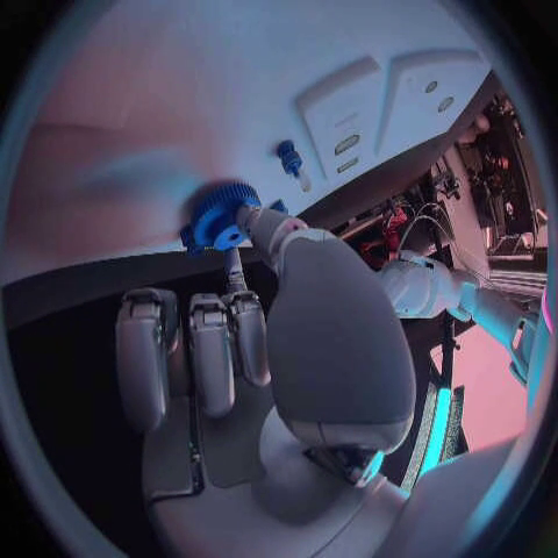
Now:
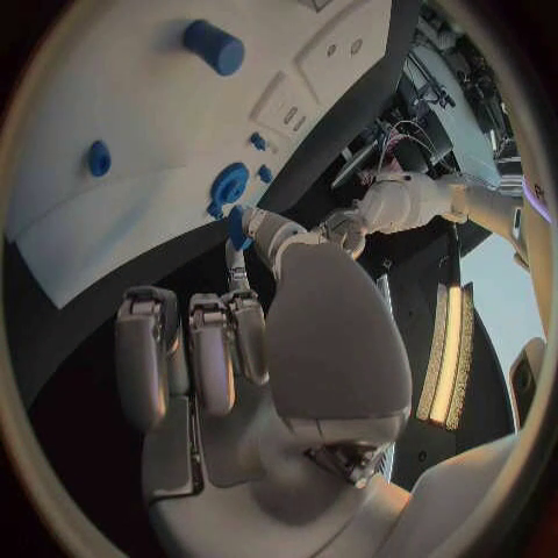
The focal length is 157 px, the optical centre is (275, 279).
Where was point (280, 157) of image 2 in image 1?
[306, 199]
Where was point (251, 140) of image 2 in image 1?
[280, 149]
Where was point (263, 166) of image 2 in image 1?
[279, 202]
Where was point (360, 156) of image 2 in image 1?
[363, 225]
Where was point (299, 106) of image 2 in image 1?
[362, 138]
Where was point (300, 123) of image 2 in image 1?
[348, 166]
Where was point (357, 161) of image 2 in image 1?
[359, 228]
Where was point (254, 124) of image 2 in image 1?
[296, 122]
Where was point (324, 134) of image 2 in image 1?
[356, 192]
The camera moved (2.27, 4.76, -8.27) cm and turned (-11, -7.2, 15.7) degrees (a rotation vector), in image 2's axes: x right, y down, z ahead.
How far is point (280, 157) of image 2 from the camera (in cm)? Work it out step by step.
Same point in image 1: (306, 199)
Lens distortion: too large to triangulate
Depth ≈ 25.6 cm
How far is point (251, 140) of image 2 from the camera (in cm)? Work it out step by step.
Same point in image 1: (280, 149)
Lens distortion: too large to triangulate
Depth ≈ 16.4 cm
